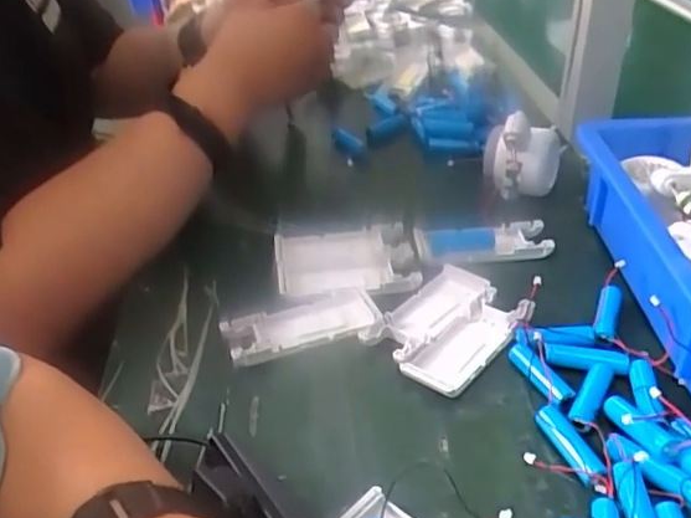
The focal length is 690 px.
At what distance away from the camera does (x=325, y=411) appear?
42.3 cm

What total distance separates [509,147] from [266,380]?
0.282 metres

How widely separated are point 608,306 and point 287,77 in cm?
39.4

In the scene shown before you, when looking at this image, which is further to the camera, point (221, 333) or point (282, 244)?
point (282, 244)

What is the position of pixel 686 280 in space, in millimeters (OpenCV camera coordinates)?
(200, 12, 401)

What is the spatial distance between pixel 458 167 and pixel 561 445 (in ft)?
1.168

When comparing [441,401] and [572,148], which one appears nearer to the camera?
[441,401]

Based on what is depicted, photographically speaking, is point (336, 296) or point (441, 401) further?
point (336, 296)

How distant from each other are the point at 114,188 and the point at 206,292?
10.0 centimetres

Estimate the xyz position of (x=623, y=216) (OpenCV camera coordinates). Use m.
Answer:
(0.204, -0.031, 0.505)

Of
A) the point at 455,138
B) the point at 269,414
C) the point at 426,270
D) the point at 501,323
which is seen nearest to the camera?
the point at 269,414

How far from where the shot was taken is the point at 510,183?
551 millimetres

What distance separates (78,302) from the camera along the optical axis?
51.0 cm

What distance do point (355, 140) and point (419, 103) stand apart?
0.079 meters

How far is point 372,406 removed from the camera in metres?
0.425

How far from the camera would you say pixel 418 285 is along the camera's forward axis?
0.502m

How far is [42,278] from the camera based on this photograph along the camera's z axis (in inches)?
19.63

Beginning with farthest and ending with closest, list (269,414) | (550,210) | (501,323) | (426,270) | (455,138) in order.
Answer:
(455,138), (550,210), (426,270), (501,323), (269,414)

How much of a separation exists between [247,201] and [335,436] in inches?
10.74

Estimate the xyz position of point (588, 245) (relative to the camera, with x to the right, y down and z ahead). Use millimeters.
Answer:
(198, -11, 558)

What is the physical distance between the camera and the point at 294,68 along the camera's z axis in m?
0.689

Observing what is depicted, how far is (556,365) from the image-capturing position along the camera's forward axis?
43.5cm

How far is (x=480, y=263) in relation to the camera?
0.541m
